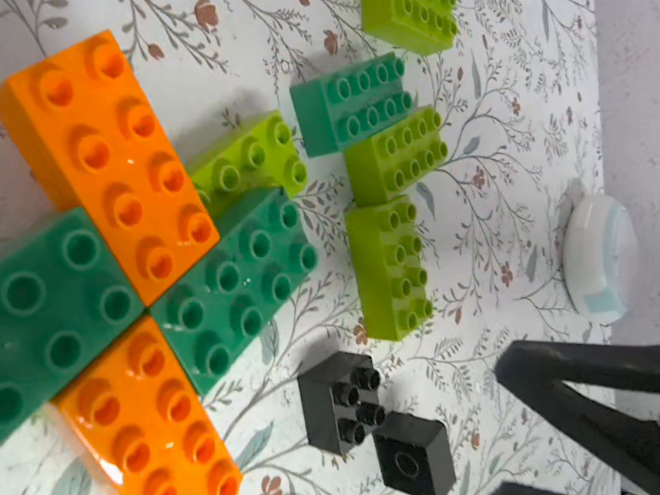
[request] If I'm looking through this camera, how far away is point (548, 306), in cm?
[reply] About 45.9 centimeters.
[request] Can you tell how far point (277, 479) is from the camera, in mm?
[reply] About 219 millimeters.
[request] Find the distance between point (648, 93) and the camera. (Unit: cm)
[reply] About 62.6 centimeters.
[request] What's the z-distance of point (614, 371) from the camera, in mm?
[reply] About 152 millimeters.
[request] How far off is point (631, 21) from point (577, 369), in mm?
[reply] About 609 millimeters.
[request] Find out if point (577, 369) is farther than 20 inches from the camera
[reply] No.
